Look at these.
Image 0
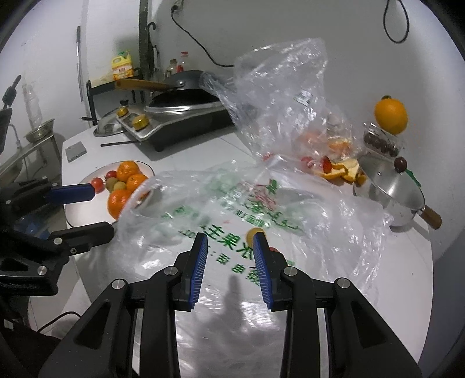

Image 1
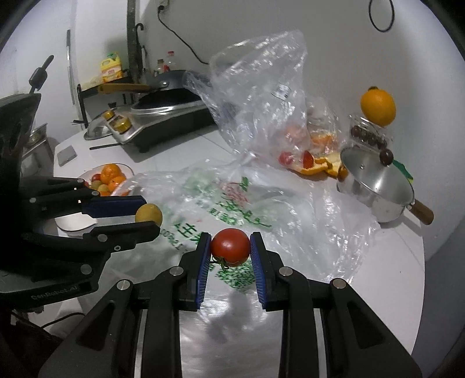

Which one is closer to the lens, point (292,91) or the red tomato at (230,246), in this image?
Pretty sure it's the red tomato at (230,246).

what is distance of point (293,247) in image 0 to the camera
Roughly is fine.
That's 0.21 meters.

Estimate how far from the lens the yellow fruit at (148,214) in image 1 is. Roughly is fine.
It's roughly 0.14 meters from the lens.

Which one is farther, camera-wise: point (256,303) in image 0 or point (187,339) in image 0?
That's point (256,303) in image 0.

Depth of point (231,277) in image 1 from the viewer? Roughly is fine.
Its depth is about 0.18 meters.

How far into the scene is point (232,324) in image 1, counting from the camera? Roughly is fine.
0.14 meters or so.

